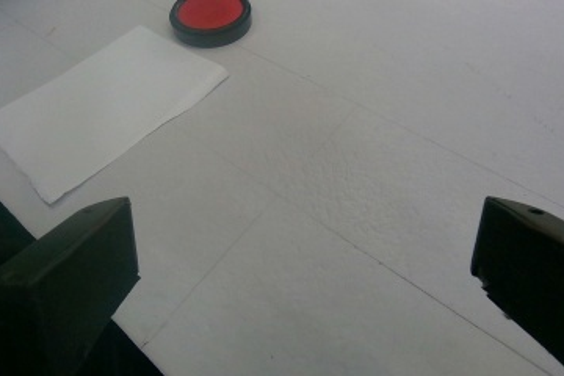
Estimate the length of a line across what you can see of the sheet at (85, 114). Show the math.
Physical span ≈ 14.8 cm
Opposite edges: (15, 162), (184, 49)
Span in the image = √((184 − 15)² + (162 − 49)²) = 203 px
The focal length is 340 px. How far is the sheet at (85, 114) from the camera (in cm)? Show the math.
Distance from the camera = focal length × physical span ÷ span in the image = 340 × 14.8 ÷ 203 = 24.8 cm
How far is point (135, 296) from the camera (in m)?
0.177
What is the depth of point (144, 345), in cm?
16.5
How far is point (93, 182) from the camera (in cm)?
21.5
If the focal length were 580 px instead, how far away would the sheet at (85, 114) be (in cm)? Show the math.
Distance from the camera = focal length × physical span ÷ span in the image = 580 × 14.8 ÷ 203 = 42.3 cm
